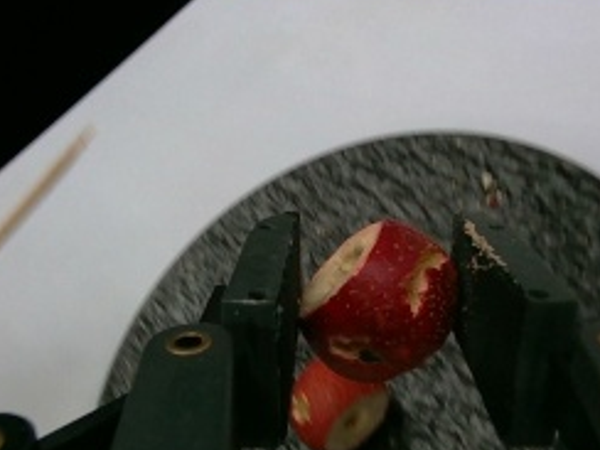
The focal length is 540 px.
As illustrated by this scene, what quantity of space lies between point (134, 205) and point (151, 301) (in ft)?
0.401

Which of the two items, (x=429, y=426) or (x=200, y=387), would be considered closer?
(x=200, y=387)

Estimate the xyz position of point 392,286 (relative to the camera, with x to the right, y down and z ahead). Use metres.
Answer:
(0.016, 0.010, 0.089)

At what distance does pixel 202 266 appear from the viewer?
0.244 metres

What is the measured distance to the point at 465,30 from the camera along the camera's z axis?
12.12 inches

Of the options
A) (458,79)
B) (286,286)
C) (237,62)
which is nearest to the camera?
(286,286)

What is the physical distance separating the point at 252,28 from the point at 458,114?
9.59 inches

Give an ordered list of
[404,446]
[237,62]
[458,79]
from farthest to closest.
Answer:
1. [237,62]
2. [458,79]
3. [404,446]

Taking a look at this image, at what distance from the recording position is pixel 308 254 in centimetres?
22.9

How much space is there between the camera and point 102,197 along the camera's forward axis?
37.1 centimetres

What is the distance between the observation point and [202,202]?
1.033 ft

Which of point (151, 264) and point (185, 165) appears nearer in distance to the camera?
point (151, 264)

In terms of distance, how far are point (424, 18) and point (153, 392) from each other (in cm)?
32.8

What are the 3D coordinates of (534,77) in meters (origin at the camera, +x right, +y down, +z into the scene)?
(0.116, -0.073, 0.256)

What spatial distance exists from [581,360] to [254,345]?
43 mm

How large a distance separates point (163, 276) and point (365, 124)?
0.134 m

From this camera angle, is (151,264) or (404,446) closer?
(404,446)

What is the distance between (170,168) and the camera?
35.6cm

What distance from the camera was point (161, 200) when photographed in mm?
337

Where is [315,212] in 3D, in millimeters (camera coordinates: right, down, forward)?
(8, -5, 239)

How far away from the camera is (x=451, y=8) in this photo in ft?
1.085

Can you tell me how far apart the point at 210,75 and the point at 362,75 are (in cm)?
14.7

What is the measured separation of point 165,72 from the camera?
46.5 cm
